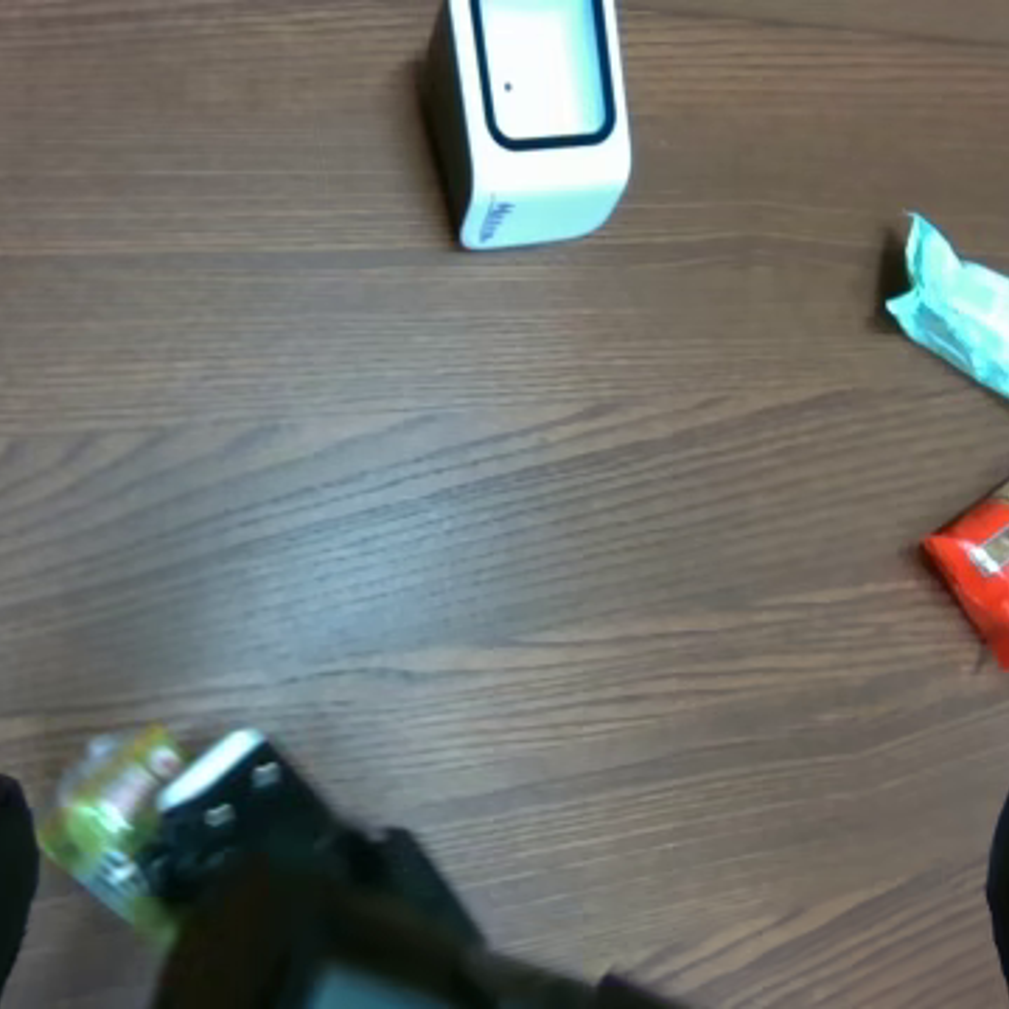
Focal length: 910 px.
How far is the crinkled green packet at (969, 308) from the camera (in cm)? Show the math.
Actual size ≈ 6.4 cm
Edge pixels: (942, 357), (990, 272)
Size in the image = √((990 - 942)² + (357 - 272)²) = 98 px
Distance from the camera = focal length × actual size / size in the image = 910 × 6.4 / 98 = 59.4 cm
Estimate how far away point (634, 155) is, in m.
0.548
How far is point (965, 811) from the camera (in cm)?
52.4
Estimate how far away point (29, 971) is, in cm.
37.4
